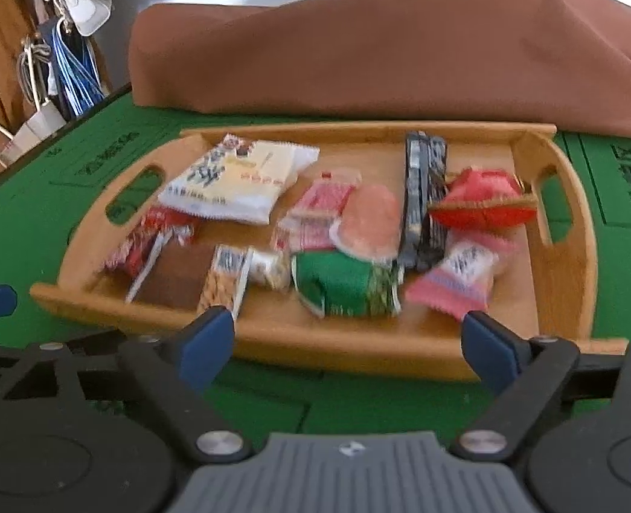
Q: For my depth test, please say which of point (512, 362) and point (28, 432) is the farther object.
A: Point (512, 362).
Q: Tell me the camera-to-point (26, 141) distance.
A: 82.5 cm.
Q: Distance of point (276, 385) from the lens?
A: 23.8 cm.
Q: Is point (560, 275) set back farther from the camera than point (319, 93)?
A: Nope.
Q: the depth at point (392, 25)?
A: 47.0 cm.
